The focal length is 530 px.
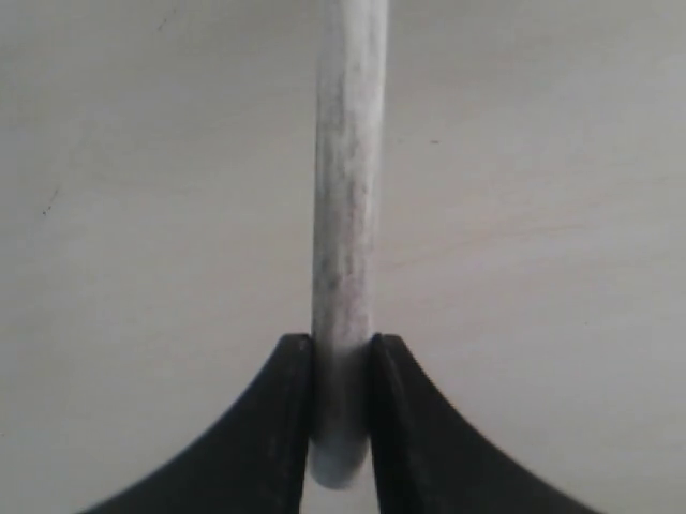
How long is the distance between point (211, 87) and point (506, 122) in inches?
5.94

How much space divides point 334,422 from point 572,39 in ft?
0.73

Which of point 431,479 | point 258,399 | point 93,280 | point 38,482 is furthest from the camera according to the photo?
point 38,482

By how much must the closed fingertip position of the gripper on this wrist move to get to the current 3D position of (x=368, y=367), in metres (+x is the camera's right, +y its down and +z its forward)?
(0.004, -0.003, -0.008)

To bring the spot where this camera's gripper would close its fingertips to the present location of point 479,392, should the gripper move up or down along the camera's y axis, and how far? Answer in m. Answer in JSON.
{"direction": "down", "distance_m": 0.053}

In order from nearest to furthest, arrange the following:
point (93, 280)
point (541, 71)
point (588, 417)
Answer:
point (541, 71) → point (588, 417) → point (93, 280)

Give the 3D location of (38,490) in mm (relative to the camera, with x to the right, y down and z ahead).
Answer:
(-188, 160, 330)

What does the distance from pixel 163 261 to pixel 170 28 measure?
0.12m

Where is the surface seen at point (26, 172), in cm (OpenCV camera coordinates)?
(-17.5, -3.4, 29.6)

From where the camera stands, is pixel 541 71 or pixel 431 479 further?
pixel 541 71

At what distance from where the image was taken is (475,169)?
26.5 centimetres

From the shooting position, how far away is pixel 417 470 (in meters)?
0.07

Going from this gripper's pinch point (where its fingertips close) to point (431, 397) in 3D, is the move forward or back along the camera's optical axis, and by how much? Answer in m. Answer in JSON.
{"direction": "back", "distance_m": 0.030}

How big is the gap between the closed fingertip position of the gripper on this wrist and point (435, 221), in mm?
164

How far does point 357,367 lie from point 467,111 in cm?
18.6

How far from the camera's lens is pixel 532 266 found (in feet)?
0.88

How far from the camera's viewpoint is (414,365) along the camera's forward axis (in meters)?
0.10

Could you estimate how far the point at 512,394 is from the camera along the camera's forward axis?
282mm

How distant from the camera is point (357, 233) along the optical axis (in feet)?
0.34

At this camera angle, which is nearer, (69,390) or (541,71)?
(541,71)

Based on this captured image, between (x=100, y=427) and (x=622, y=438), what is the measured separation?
0.29 meters

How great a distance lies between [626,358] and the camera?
271 millimetres

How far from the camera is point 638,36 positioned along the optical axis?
0.810ft

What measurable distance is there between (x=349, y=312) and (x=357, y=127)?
0.04 meters

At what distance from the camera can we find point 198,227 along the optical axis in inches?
11.36

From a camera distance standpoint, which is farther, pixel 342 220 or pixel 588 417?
pixel 588 417

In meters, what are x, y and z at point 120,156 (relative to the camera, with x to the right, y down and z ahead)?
(-0.119, -0.041, 0.288)
